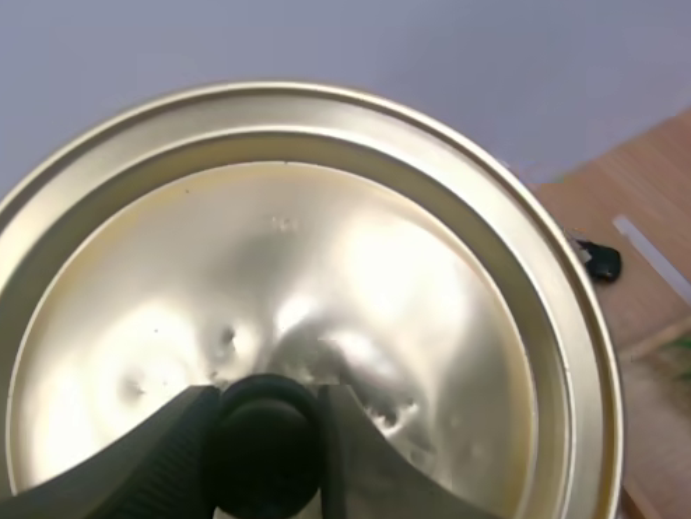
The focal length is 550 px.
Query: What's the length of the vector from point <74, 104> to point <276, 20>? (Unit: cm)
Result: About 21.4 centimetres.
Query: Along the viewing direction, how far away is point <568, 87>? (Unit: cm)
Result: About 46.5 centimetres.
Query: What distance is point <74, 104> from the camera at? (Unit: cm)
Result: About 52.5 centimetres.
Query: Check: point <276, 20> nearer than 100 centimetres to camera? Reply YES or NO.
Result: YES.
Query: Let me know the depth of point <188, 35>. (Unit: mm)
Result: About 532 millimetres.
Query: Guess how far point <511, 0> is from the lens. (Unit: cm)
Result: About 51.9 centimetres.
